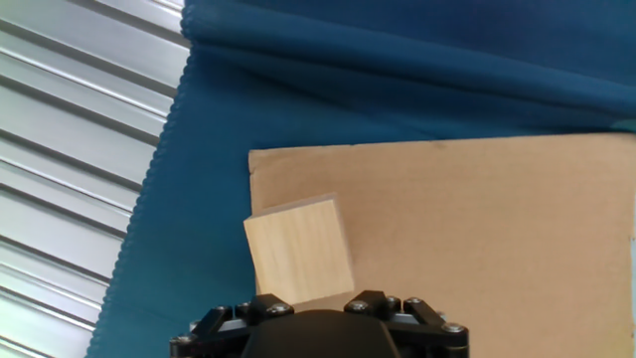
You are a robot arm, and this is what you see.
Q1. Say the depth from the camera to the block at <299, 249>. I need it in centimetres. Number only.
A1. 28.6

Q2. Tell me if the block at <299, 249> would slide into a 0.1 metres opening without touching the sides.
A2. Yes

